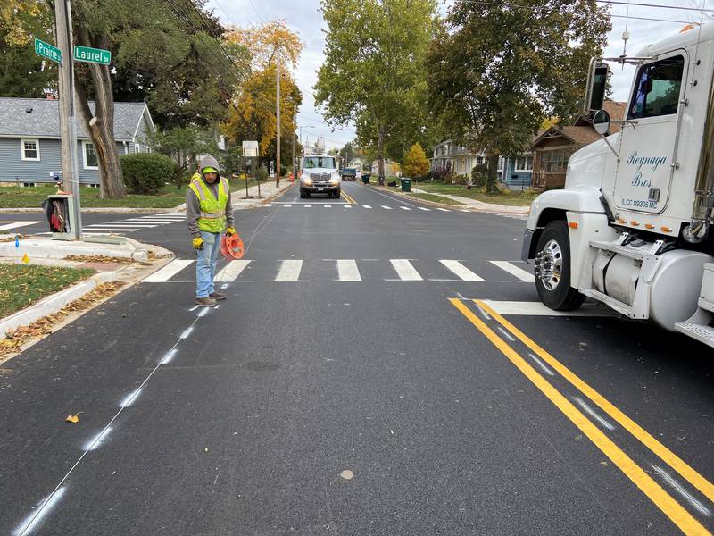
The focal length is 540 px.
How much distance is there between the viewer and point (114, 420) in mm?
3928

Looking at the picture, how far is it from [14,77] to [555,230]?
5332 centimetres

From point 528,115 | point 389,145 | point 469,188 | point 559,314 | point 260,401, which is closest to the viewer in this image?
point 260,401

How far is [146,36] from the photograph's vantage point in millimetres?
22641

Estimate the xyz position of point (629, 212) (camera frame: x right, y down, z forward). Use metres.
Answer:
(2.86, -0.58, 5.71)

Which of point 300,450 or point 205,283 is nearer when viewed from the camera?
point 300,450

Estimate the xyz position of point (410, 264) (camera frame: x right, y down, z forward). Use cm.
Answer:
(105, -6, 1060)

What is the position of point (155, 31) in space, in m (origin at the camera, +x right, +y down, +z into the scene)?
(-8.30, -9.73, 22.45)

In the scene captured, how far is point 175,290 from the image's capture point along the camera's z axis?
8.18m

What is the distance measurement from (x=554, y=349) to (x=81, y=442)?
14.4 ft

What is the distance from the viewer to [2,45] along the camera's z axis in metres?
44.2

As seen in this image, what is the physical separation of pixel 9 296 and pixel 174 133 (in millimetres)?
24726

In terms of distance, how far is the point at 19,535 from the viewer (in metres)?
2.67

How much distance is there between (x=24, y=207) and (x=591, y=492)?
22018 millimetres

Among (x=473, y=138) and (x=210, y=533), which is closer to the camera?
(x=210, y=533)

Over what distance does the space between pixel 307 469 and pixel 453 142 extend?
3816 cm

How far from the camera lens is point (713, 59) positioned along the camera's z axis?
4.59 m

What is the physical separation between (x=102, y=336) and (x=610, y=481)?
16.7 ft

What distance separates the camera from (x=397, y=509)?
9.64 ft

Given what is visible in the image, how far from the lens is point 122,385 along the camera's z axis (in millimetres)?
4551

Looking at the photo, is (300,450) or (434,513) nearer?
(434,513)

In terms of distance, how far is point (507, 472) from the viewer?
10.9 feet

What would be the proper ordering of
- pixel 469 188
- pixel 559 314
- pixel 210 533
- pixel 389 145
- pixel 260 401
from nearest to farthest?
pixel 210 533 < pixel 260 401 < pixel 559 314 < pixel 469 188 < pixel 389 145
